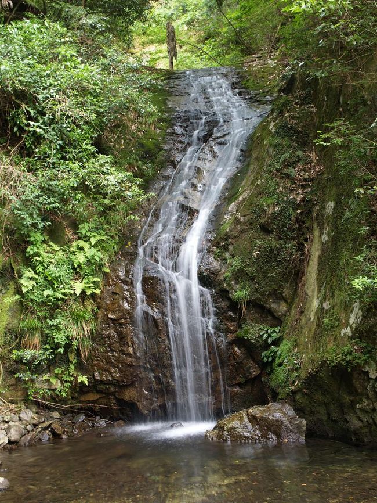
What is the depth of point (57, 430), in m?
6.953
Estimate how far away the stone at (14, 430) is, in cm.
655.1
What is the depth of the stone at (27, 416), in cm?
697.7
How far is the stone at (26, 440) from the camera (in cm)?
655.9
